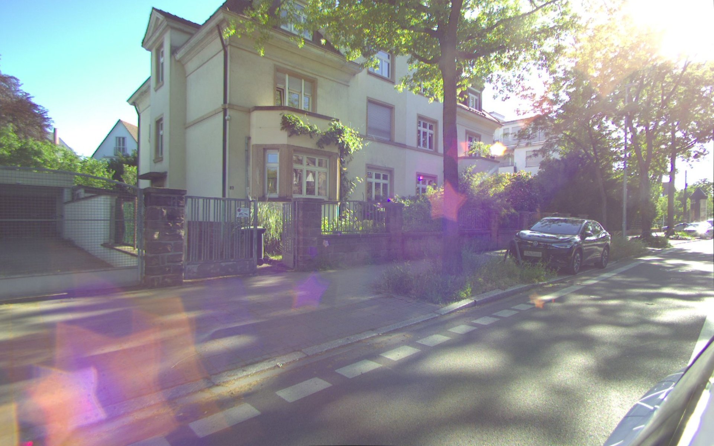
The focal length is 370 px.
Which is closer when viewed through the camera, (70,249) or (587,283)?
(587,283)

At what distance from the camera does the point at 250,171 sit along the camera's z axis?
41.9 ft

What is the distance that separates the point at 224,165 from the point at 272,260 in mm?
4344

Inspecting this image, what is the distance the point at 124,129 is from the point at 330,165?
50.8 metres

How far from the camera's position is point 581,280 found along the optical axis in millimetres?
9412

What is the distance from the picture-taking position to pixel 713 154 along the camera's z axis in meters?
31.2

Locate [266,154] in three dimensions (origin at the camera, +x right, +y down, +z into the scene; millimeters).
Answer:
(-3156, -2279, 13503)

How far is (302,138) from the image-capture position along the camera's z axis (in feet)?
45.2

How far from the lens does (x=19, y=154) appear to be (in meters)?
25.1

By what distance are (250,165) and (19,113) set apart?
1437 inches

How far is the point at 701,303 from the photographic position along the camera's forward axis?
6781mm

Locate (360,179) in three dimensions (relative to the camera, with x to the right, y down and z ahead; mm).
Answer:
(390, -1792, 17568)

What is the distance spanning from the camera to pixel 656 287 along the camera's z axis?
27.6 feet

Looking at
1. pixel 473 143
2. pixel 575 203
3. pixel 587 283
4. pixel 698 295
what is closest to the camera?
pixel 698 295

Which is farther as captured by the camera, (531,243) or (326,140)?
(326,140)

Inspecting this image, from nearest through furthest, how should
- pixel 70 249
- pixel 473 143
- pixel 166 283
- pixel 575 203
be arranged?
pixel 166 283
pixel 70 249
pixel 473 143
pixel 575 203

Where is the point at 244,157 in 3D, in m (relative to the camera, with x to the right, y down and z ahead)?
(-3.95, -2.15, 13.48)

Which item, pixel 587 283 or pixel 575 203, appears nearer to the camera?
pixel 587 283

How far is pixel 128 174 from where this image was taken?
24865 mm

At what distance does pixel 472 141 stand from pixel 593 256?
14.8 metres

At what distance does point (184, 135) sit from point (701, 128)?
3880cm

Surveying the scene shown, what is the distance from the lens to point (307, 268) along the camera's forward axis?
30.3 feet

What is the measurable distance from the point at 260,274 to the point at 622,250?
14.3 meters
